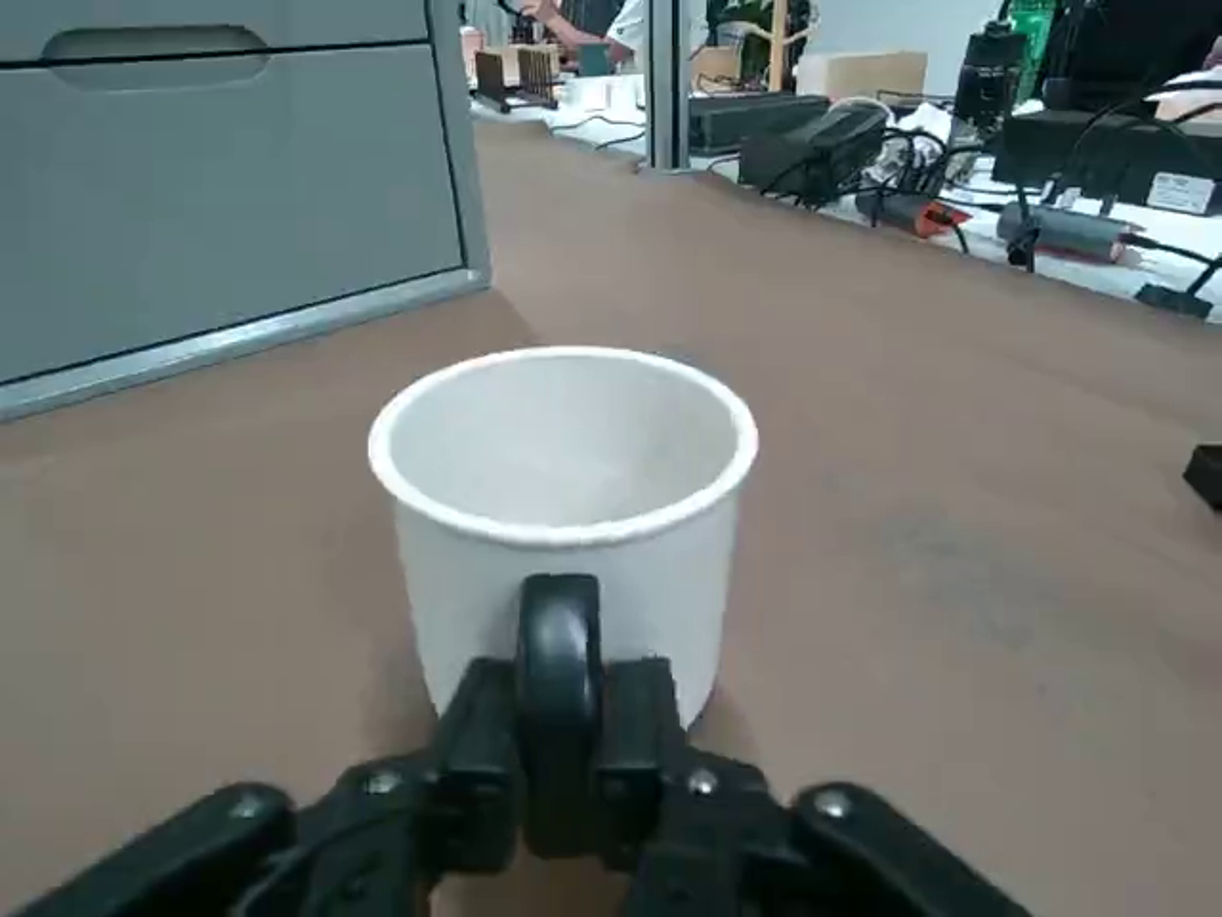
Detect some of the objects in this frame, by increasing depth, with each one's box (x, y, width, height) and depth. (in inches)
1. white paper cup: [369, 346, 389, 380]; 9.0 in
2. gray drawer cabinet: [0, 0, 489, 416]; 16.2 in
3. small black object: [1136, 283, 78, 36]; 18.8 in
4. gray cylindrical tool: [997, 203, 137, 59]; 22.9 in
5. small black object: [991, 111, 231, 105]; 29.1 in
6. small black object: [739, 105, 147, 101]; 30.9 in
7. small black object: [953, 21, 74, 117]; 35.6 in
8. small black object: [689, 92, 140, 65]; 42.2 in
9. cardboard box: [796, 52, 132, 49]; 54.3 in
10. small black object: [472, 48, 86, 65]; 70.3 in

